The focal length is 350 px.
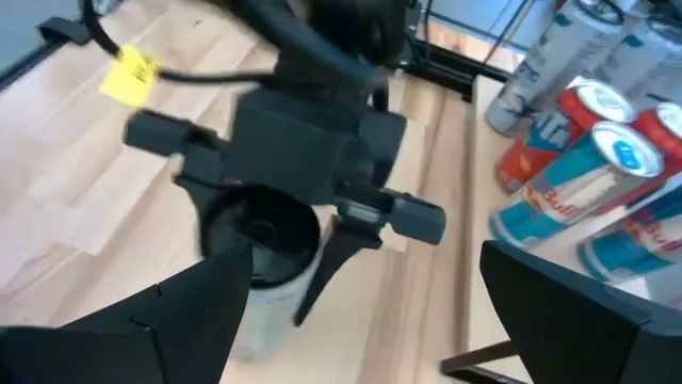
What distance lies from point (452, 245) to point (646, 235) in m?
0.168

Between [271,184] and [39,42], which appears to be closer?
[271,184]

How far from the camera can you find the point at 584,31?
32.5 centimetres

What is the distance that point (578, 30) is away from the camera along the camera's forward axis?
1.073ft

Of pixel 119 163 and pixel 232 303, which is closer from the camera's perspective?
pixel 232 303

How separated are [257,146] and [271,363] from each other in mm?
221

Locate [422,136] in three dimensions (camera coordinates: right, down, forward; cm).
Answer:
(11.6, -7.9, 47.5)

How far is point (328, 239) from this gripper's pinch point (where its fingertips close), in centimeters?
8.6

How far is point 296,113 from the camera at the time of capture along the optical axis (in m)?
0.137

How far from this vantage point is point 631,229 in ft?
1.005

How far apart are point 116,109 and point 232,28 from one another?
0.217 meters

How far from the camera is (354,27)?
14.0 centimetres

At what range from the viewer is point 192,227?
13.21 inches

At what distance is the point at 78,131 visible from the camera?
1.197 ft

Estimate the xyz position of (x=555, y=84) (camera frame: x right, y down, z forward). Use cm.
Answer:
(23.5, -11.7, 37.0)

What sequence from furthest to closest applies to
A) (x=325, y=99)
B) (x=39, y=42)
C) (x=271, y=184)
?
1. (x=39, y=42)
2. (x=325, y=99)
3. (x=271, y=184)

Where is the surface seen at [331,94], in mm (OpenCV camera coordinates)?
(-3, -47, 165)

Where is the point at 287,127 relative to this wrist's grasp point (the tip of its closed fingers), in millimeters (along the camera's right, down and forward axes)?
(-30, -44, 23)

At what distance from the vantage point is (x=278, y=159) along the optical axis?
138mm

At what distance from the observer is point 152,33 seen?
18.54 inches

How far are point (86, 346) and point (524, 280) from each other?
0.089 meters

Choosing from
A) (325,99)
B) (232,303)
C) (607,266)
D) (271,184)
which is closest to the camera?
(232,303)

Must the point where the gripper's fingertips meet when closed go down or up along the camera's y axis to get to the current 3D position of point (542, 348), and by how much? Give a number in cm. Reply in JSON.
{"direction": "down", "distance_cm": 1.7}

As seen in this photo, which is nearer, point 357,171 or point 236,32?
point 357,171

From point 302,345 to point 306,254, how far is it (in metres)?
0.153

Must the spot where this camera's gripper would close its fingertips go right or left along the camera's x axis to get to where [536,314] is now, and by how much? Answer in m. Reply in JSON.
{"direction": "right", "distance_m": 0.036}

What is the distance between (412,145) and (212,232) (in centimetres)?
33.0
